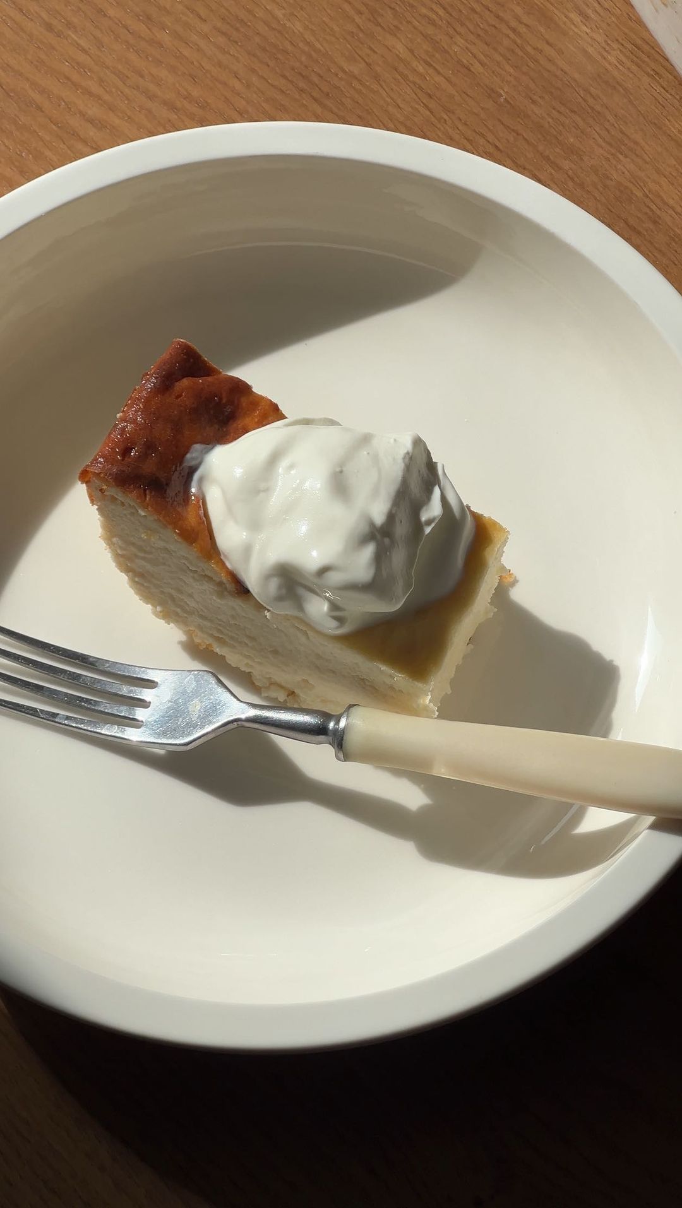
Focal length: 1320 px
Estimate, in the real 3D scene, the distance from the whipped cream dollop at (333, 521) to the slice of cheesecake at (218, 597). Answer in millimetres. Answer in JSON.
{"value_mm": 45}

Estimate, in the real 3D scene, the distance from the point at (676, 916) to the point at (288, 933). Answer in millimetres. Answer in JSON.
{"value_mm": 86}

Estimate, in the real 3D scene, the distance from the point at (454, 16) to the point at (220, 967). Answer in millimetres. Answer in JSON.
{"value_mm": 248}

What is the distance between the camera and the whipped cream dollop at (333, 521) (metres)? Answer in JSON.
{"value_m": 0.275}

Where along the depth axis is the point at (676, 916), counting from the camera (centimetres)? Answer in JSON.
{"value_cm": 29.5}

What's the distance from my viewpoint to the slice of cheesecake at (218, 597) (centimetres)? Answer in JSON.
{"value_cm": 30.7}

